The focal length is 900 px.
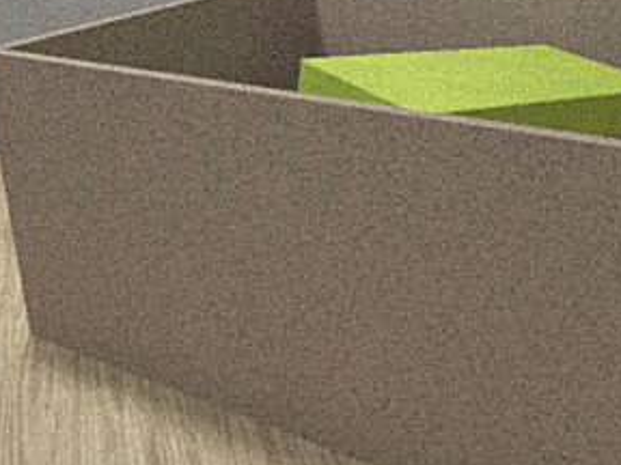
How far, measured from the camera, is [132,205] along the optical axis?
0.575 m

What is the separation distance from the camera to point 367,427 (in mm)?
531

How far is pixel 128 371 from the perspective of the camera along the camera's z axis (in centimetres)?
64.2

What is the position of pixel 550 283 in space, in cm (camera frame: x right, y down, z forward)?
(11.4, 2.4, 42.9)

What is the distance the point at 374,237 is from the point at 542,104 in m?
0.183

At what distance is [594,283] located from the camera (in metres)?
0.416

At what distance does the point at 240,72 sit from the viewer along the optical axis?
83.0cm

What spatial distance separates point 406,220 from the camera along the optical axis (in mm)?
462

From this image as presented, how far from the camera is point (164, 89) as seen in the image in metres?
0.523

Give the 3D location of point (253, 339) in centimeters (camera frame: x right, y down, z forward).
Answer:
(-3.5, 6.5, 55.8)

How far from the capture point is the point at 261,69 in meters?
0.857

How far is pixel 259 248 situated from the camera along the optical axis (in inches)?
20.75

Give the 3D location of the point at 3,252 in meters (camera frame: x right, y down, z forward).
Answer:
(-0.282, 0.018, 0.833)
